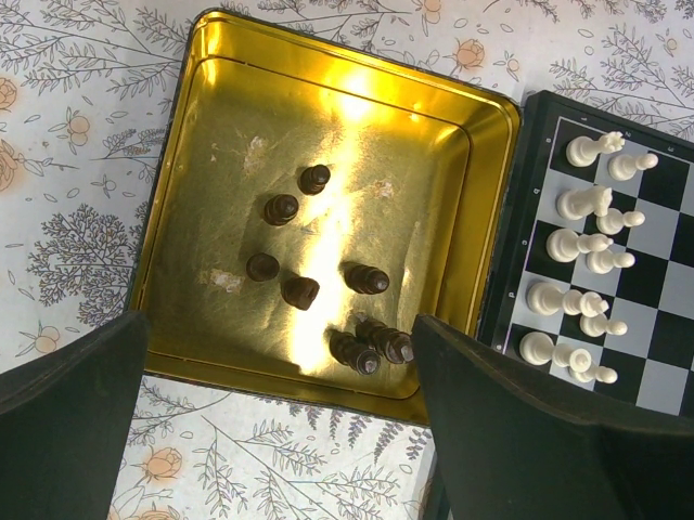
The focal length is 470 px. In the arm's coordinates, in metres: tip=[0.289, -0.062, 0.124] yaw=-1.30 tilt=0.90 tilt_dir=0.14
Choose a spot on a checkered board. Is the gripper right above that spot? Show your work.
Checkered board: pixel (677, 295)
Spot straight below the gripper: (252, 302)
Error right in the image ≈ 0.264 m
Error up in the image ≈ 0.002 m
Image right, in the arm's axes = (cos(yaw), sin(yaw)) = (cos(-1.30), sin(-1.30)) = (0.267, -0.964)
Image up, in the arm's axes = (-sin(yaw), cos(yaw)) = (0.964, 0.267)
Move = error right × image right + error up × image up = 0.264 × (0.267, -0.964) + 0.002 × (0.964, 0.267) = (0.072, -0.254) m
Goal = tip + move = (0.289, -0.062) + (0.072, -0.254) = (0.361, -0.316) m
Distance to move = √(0.072² + (-0.254)²) = 0.264 m
Lined up (within 0.02 m)? 0.264 ≥ 0.02, so no
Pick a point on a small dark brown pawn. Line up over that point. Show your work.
Small dark brown pawn: pixel (281, 208)
Spot straight below the gripper: (252, 302)
Error right in the image ≈ 0.011 m
Error up in the image ≈ 0.047 m
Image right, in the arm's axes = (cos(yaw), sin(yaw)) = (cos(-1.30), sin(-1.30)) = (0.267, -0.964)
Image up, in the arm's axes = (-sin(yaw), cos(yaw)) = (0.964, 0.267)
Move = error right × image right + error up × image up = 0.011 × (0.267, -0.964) + 0.047 × (0.964, 0.267) = (0.048, 0.002) m
Goal = tip + move = (0.289, -0.062) + (0.048, 0.002) = (0.337, -0.060) m
Distance to move = √(0.048² + 0.002²) = 0.048 m
Lined up to begin with (within 0.02 m)? 0.048 ≥ 0.02, so no
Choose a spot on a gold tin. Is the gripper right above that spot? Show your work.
Gold tin: pixel (294, 103)
Spot straight below the gripper: (252, 302)
Error right in the image ≈ 0.023 m
Error up in the image ≈ 0.112 m
Image right, in the arm's axes = (cos(yaw), sin(yaw)) = (cos(-1.30), sin(-1.30)) = (0.267, -0.964)
Image up, in the arm's axes = (-sin(yaw), cos(yaw)) = (0.964, 0.267)
Move = error right × image right + error up × image up = 0.023 × (0.267, -0.964) + 0.112 × (0.964, 0.267) = (0.114, 0.008) m
Goal = tip + move = (0.289, -0.062) + (0.114, 0.008) = (0.403, -0.054) m
Distance to move = √(0.114² + 0.008²) = 0.114 m
Lined up (within 0.02 m)? 0.114 ≥ 0.02, so no
